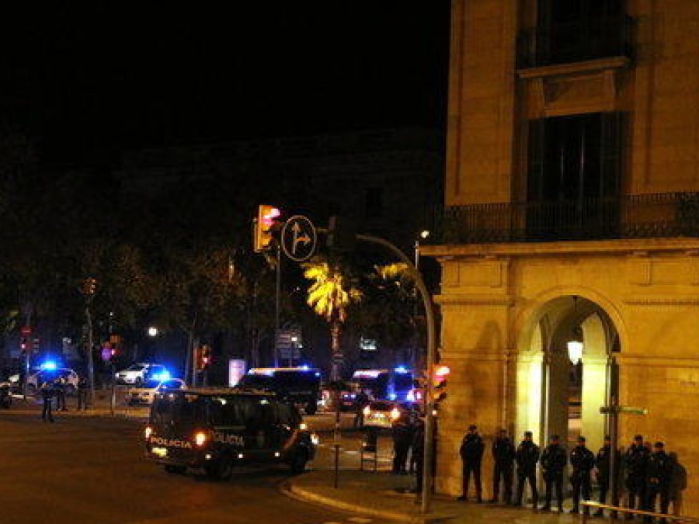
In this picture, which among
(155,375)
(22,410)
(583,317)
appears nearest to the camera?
(583,317)

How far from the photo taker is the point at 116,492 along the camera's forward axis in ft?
72.6

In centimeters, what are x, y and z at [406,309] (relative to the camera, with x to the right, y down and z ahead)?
(286, 237, 5566)

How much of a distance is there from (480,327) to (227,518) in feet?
24.5

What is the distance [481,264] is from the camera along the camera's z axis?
24.2m

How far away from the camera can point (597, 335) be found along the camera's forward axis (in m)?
27.0

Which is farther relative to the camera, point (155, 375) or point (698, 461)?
point (155, 375)

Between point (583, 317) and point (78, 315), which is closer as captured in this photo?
point (583, 317)

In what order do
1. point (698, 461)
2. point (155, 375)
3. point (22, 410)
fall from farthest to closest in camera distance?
point (155, 375), point (22, 410), point (698, 461)

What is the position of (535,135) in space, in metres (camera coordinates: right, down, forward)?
(4.02, -2.74, 24.13)

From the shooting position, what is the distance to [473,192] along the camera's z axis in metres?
24.6

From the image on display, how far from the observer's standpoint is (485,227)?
24.2 meters

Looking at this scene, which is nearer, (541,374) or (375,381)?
(541,374)

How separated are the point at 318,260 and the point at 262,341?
18328 mm

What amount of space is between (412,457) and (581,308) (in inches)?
202

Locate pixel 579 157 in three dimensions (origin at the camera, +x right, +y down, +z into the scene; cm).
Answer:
(485, -220, 2358)

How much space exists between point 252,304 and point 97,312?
40.3 feet

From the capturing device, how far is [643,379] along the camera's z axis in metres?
22.1

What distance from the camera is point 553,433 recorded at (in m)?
25.7

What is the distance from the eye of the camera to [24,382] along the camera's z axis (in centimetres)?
5424

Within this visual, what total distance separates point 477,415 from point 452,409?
0.64 m

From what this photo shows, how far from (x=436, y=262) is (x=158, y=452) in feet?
101

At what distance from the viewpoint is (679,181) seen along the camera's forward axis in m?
22.0
